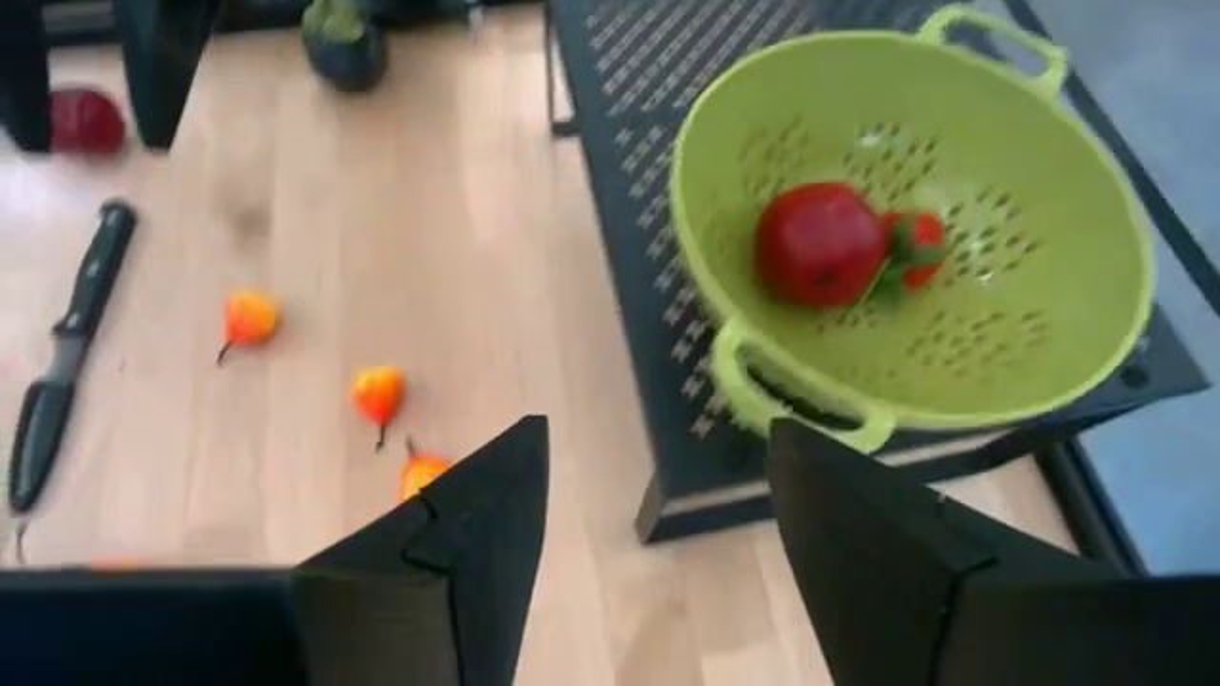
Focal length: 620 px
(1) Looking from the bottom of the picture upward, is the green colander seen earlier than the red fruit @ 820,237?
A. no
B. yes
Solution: A
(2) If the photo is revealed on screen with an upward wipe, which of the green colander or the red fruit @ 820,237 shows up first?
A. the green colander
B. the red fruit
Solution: B
